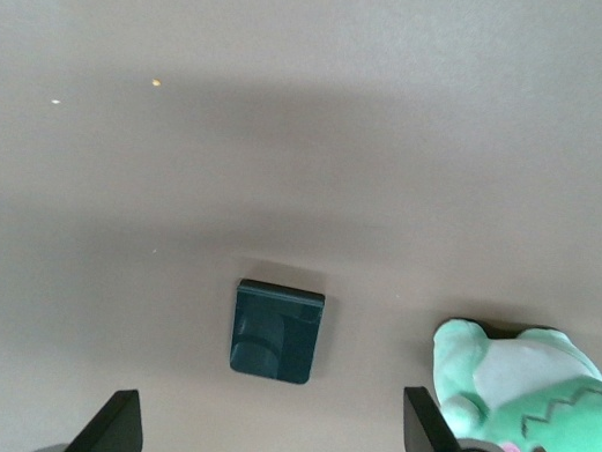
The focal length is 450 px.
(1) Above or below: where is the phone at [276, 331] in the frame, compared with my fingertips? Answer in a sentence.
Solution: The phone at [276, 331] appears above the fingertips in the frame.
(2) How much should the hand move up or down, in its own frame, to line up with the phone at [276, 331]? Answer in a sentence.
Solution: The gripper's vertical error to the phone at [276, 331], expressed in its own frame, is 0.045 m down.
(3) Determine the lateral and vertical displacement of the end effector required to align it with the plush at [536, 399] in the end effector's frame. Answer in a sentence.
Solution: Aligning the claw with the plush at [536, 399] in the end effector's frame takes 0.137 m right and 0.037 m down.
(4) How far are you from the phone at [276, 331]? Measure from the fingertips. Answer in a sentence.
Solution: From the end effector fingertips to the phone at [276, 331] it is 0.209 m.
